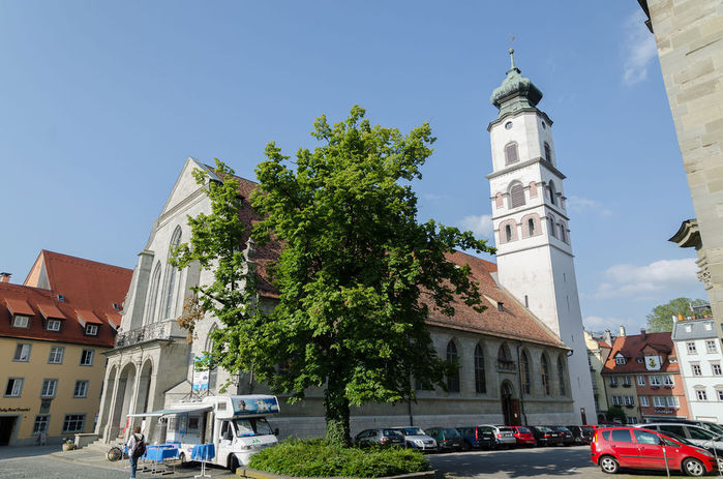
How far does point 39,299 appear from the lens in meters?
37.8

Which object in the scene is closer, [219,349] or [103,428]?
[219,349]

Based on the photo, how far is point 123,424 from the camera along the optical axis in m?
27.8

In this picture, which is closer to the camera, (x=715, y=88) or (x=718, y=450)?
(x=715, y=88)

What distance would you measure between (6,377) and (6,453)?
7.79 meters

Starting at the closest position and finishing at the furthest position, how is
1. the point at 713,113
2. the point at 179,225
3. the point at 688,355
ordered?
the point at 713,113 → the point at 179,225 → the point at 688,355

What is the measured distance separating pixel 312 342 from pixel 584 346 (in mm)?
36584

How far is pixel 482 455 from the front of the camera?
70.7 ft

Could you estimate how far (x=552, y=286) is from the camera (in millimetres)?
40781

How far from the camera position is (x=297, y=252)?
16.0 meters

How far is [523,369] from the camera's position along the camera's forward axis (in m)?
36.1

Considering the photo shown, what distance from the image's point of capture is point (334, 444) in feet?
49.7

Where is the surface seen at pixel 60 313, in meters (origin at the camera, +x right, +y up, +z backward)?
(-24.64, -6.10, -37.34)

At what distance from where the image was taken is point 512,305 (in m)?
41.4

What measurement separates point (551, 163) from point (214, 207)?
38.7 m

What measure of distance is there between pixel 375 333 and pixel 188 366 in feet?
49.2

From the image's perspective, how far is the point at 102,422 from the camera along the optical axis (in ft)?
94.1

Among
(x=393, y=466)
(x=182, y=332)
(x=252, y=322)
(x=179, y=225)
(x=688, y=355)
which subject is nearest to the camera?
(x=393, y=466)

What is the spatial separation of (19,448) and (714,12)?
136ft

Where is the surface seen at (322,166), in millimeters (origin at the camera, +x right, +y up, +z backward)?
(-1429, 2671, -16594)

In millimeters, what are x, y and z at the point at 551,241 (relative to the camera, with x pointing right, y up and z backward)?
(17519, -190, -42000)

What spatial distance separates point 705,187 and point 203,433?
19.6m

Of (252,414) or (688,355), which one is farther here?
(688,355)
